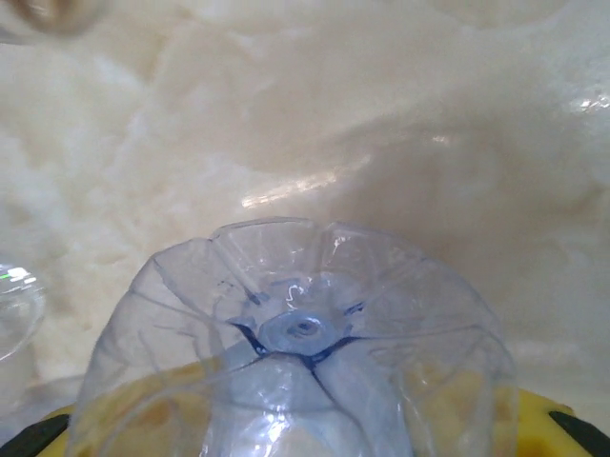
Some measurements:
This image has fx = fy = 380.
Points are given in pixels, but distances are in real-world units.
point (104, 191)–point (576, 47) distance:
0.17 m
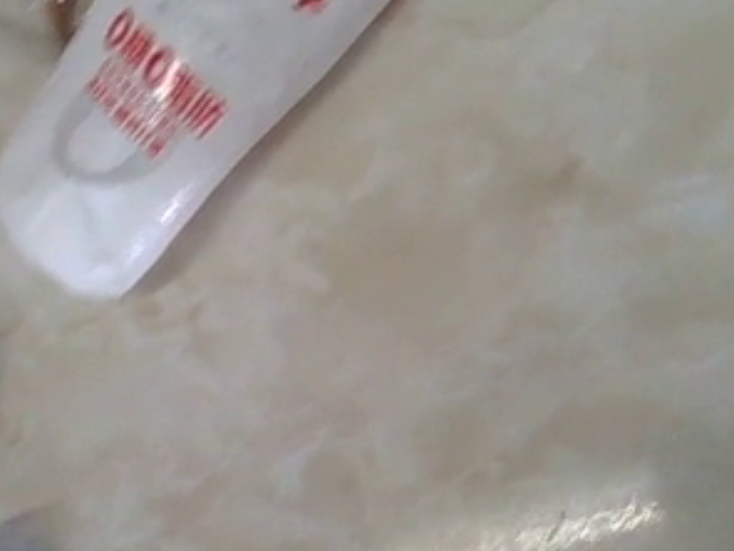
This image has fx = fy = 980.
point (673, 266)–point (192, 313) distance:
0.16 m
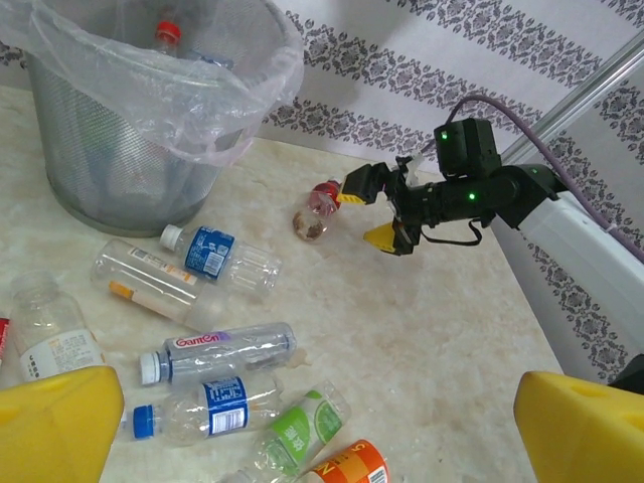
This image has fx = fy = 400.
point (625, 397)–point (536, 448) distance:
0.02 m
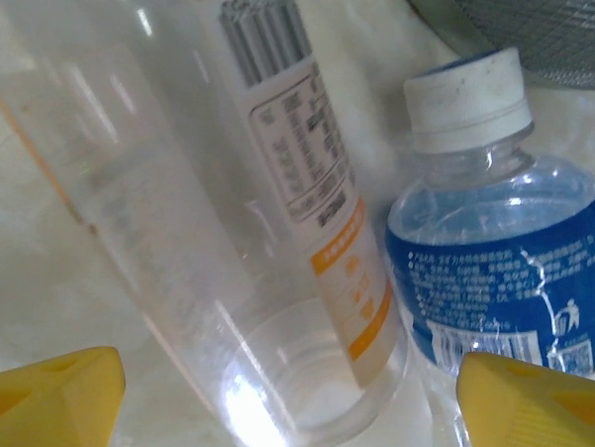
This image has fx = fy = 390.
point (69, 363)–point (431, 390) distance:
0.16 m
